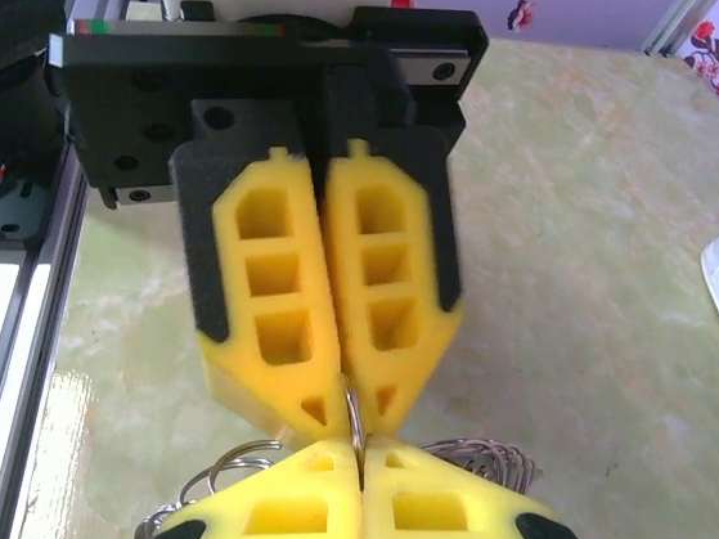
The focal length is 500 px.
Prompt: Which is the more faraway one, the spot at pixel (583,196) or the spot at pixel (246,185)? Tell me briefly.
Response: The spot at pixel (583,196), I'd say.

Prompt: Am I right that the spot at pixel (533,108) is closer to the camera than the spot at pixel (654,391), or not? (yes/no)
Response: No

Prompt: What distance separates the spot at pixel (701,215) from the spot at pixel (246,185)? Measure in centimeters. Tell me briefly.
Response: About 53.1 cm, straight-line.

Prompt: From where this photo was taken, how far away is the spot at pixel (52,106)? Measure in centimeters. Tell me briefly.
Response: Its depth is about 35.1 cm.

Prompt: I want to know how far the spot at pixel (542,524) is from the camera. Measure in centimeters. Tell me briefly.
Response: Maybe 6.2 cm.

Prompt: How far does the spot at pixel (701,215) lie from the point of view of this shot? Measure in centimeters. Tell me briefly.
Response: I'd say 48.9 cm.

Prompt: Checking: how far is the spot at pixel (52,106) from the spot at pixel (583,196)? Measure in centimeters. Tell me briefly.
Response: Somewhere around 44.7 cm.

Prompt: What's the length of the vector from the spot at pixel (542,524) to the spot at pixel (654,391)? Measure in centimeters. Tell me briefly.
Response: 35.4 cm

